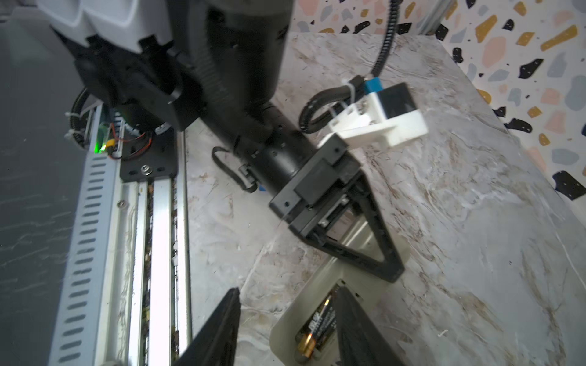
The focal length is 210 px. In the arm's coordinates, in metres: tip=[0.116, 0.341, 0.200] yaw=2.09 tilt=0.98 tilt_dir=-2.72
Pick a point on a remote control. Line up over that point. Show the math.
Remote control: pixel (286, 327)
Where the gripper would land: (263, 301)
Offset right in the image: about 0.013 m
Offset up in the image: about -0.017 m
Image right, in the arm's axes = (cos(yaw), sin(yaw)) = (cos(2.09), sin(2.09)) = (-0.496, 0.868)
Image up, in the arm's axes = (-sin(yaw), cos(yaw)) = (-0.868, -0.496)
Move = offset right * image right + offset up * image up = 0.013 * (-0.496, 0.868) + (-0.017) * (-0.868, -0.496) = (0.008, 0.020) m
Target = tip + move = (0.116, 0.341) + (0.008, 0.020) = (0.124, 0.361) m
Distance to move = sqrt(0.008^2 + 0.020^2) = 0.022 m
Lined up already (within 0.02 m)? 0.022 >= 0.02, so no
